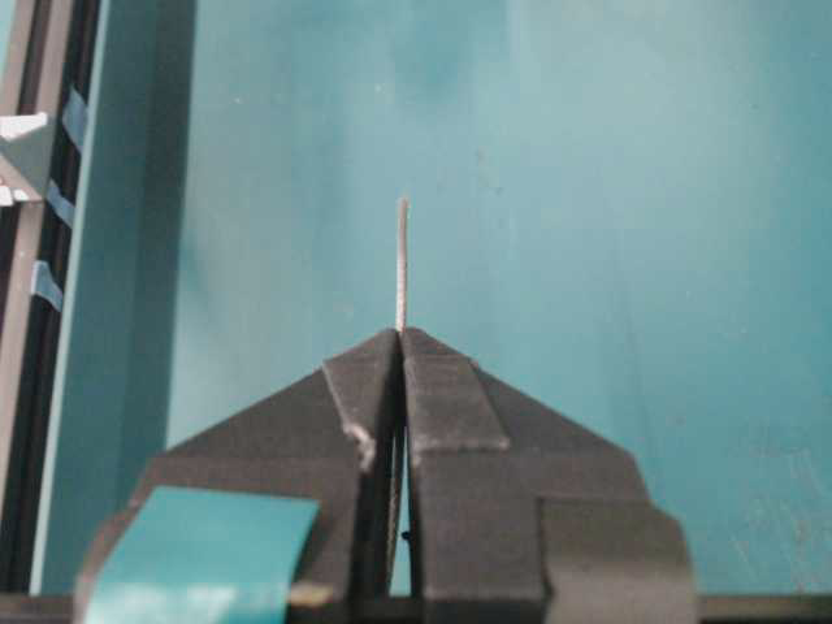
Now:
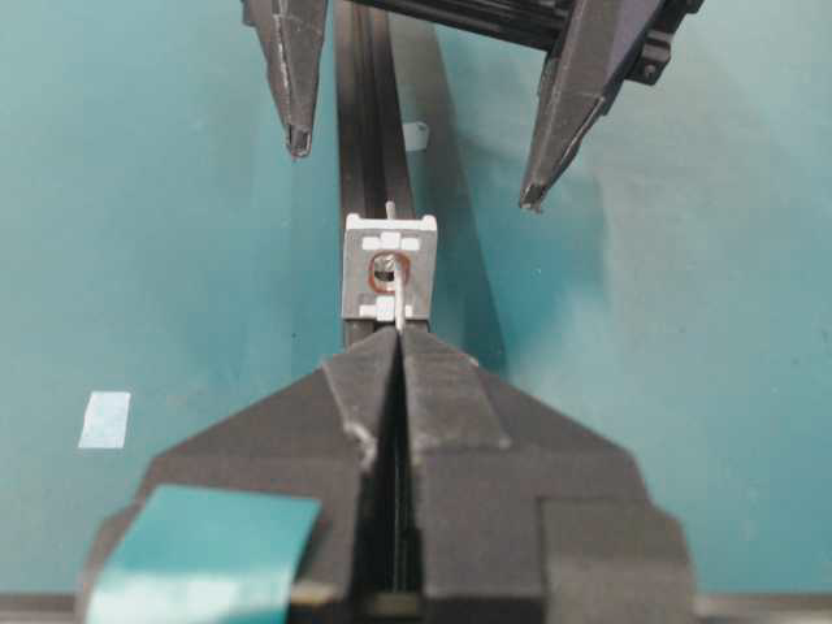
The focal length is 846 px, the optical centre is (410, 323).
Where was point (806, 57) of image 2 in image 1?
out of view
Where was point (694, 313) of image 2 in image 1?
[363, 139]
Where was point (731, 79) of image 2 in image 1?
out of view
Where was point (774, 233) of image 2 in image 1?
[477, 39]
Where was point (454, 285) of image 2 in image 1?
[156, 120]
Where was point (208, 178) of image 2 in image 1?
out of view
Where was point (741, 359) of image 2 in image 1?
[389, 185]
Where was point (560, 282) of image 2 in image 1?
[251, 111]
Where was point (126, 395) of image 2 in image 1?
out of view
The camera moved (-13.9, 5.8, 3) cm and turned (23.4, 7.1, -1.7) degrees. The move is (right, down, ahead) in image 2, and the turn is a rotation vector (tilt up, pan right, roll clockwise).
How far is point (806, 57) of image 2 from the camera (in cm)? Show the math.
In image 1: out of view, so can't triangulate
Depth by eye ≈ 38.7 cm
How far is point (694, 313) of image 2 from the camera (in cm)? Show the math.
In image 1: (363, 139)
Lens distortion: small
Corrected for the turn = (363, 139) rotated by (-23.4, -7.1, 1.7) degrees = (256, 487)
Disparity in x = 256 − 694 = -438 px
Pixels from centre = 256 − 410 = -154 px
Depth = (focal length × move right − pixels from centre × move ahead) ÷ disparity = (846 × (-13.9) − (-154) × 3) ÷ (-438) = (-11759.4 − (-462)) ÷ (-438) = -11297.4 ÷ (-438) = 25.8 cm
